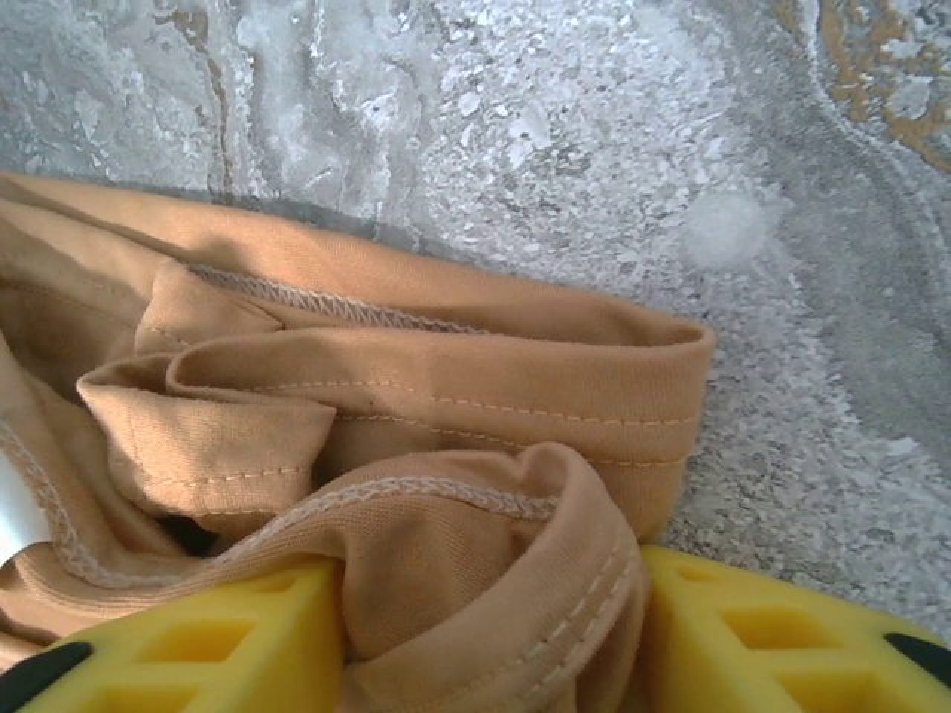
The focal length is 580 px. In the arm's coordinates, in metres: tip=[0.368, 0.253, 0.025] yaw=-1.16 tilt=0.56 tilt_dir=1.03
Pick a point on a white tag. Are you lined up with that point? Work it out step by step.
White tag: at (24, 526)
Going straight down, the gripper lands at: (484, 576)
Gap right in the image ≈ -0.064 m
Gap up in the image ≈ 0.011 m
Image right, in the arm's axes = (cos(yaw), sin(yaw)) = (cos(-1.16), sin(-1.16)) = (0.399, -0.917)
Image up, in the arm's axes = (-sin(yaw), cos(yaw)) = (0.917, 0.399)
Move = gap right × image right + gap up × image up = -0.064 × (0.399, -0.917) + 0.011 × (0.917, 0.399) = (-0.015, 0.063) m
Goal = tip + move = (0.368, 0.253) + (-0.015, 0.063) = (0.353, 0.316) m
Distance to move = √((-0.015)² + 0.063²) = 0.065 m
Lined up (within 0.02 m)? 0.065 ≥ 0.02, so no
